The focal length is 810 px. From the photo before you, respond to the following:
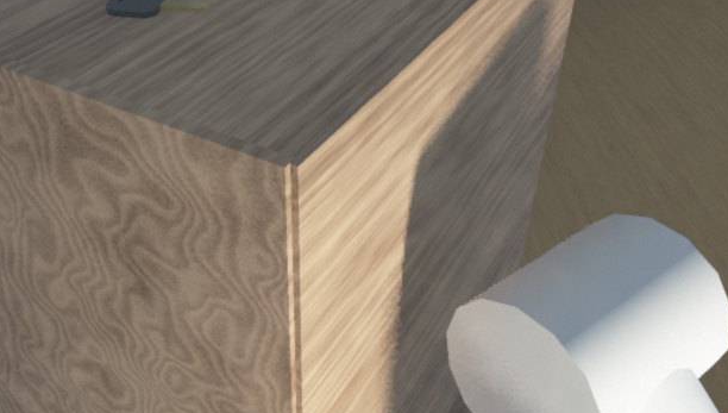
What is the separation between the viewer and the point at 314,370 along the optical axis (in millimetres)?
389

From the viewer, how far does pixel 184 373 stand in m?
0.42

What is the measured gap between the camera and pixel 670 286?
0.41m

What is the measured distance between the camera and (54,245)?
41.7 centimetres

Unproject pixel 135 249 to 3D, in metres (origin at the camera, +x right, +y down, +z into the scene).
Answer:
(-0.109, 0.020, 0.381)

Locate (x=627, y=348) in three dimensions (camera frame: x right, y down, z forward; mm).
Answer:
(124, 67, 385)

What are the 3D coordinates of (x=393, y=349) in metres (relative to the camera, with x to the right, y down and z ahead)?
(0.018, 0.088, 0.500)

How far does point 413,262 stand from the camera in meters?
0.48

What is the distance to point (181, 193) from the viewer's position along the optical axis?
1.119 ft

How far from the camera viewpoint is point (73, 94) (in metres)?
0.34

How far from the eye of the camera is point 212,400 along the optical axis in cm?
42.2

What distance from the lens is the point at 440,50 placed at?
0.40 metres
